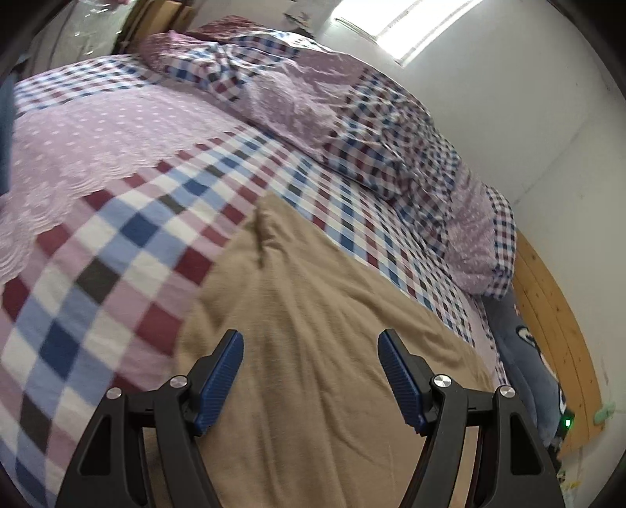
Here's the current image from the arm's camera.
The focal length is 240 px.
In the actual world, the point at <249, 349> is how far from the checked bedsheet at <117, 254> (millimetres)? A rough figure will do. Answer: 103 millimeters
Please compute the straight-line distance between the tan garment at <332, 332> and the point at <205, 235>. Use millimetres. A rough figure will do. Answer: 126 millimeters
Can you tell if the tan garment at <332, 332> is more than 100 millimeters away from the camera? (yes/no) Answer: Yes
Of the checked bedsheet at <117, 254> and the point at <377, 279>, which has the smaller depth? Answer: The checked bedsheet at <117, 254>
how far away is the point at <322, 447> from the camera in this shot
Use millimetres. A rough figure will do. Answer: 122 millimeters
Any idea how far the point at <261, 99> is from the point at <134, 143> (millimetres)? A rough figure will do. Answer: 336 millimeters
